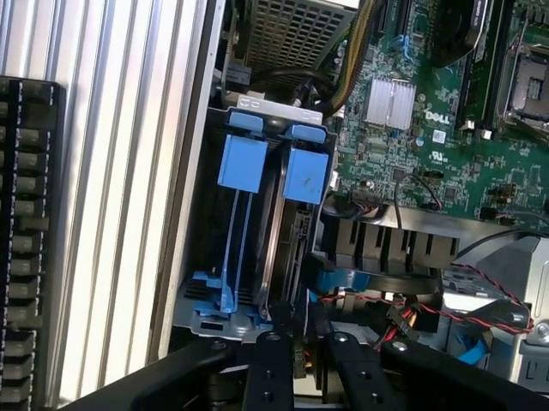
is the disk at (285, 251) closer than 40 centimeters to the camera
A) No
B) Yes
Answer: B
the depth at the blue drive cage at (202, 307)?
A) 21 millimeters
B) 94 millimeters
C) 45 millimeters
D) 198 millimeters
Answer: D
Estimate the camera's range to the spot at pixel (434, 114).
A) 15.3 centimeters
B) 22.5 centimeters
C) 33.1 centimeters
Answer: C
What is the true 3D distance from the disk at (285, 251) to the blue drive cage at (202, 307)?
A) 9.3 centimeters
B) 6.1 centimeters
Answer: B
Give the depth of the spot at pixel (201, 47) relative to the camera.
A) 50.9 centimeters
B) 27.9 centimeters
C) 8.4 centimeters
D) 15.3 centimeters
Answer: D
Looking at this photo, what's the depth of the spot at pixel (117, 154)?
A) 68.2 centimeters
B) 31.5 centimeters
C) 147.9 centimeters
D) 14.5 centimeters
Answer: B
